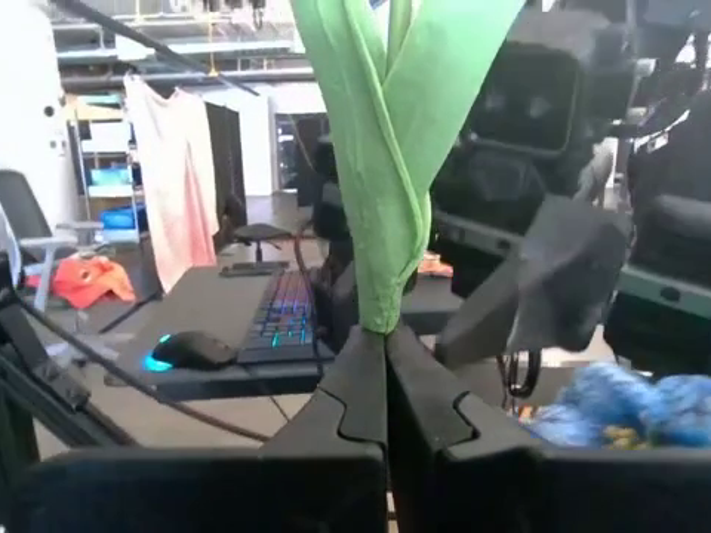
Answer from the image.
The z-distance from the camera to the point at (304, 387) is 24.8 in.
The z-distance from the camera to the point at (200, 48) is 172.8 in.
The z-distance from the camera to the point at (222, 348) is 24.9 in.
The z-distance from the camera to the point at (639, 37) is 8.5 in.
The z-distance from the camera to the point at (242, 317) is 29.9 in.
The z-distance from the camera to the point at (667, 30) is 8.6 in.
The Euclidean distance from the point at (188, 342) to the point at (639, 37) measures 22.5 in.
